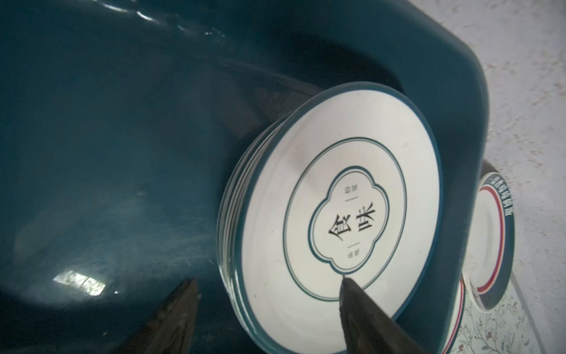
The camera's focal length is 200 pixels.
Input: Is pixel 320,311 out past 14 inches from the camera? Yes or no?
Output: no
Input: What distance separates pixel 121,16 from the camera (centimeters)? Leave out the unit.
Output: 10.9
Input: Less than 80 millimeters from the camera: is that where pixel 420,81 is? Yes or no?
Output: no
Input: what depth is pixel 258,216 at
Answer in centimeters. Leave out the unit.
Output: 10.2
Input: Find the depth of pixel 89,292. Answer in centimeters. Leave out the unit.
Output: 12.1
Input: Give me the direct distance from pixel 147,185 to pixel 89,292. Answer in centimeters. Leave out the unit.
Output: 7.4
